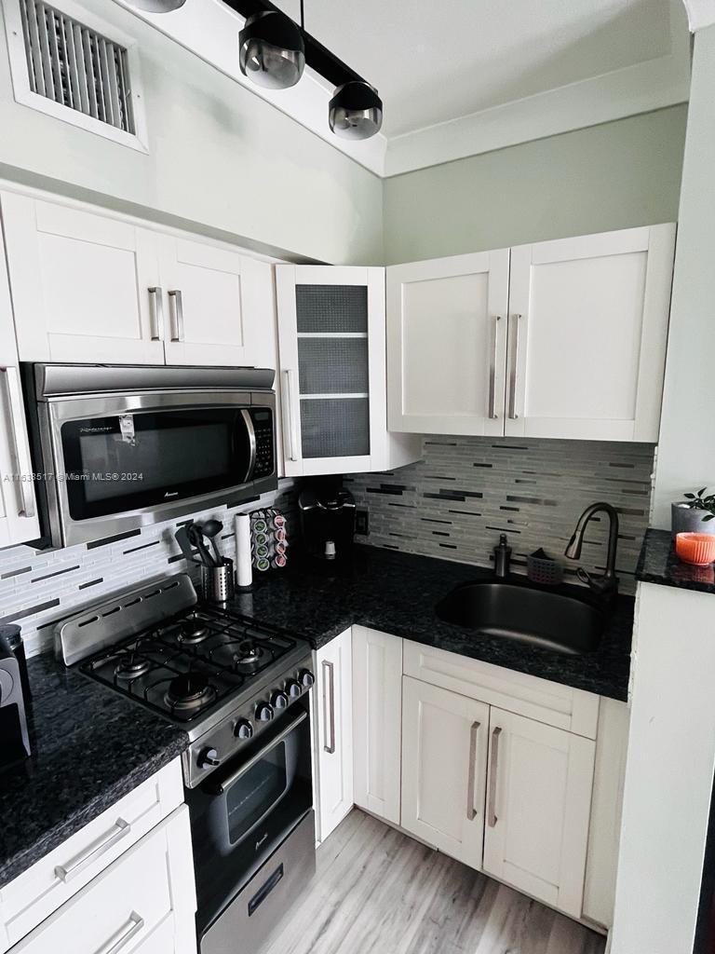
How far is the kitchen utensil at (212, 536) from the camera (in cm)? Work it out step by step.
Endpoints: (216, 519), (216, 565)
Real span: about 16.3 cm
Span in pixels = 565 - 519 = 46 px
Focal length: about 520 px
Depth = focal length * real span / span in pixels = 520 * 16.3 / 46 = 184.3 cm
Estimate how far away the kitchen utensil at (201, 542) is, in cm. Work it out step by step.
Endpoints: (199, 524), (207, 566)
Real span: about 15.1 cm
Span in pixels = sqrt((207 - 199)^2 + (566 - 524)^2) = 43 px
Depth = focal length * real span / span in pixels = 520 * 15.1 / 43 = 182.6 cm
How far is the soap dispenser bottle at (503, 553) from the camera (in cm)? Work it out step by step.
Endpoints: (503, 534), (500, 578)
Real span: about 17.4 cm
Span in pixels = sqrt((503 - 500)^2 + (578 - 534)^2) = 44 px
Depth = focal length * real span / span in pixels = 520 * 17.4 / 44 = 205.6 cm
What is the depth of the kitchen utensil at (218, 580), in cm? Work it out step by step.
Endpoints: (221, 557), (221, 604)
Real span: about 16.6 cm
Span in pixels = 604 - 557 = 47 px
Depth = focal length * real span / span in pixels = 520 * 16.6 / 47 = 183.7 cm
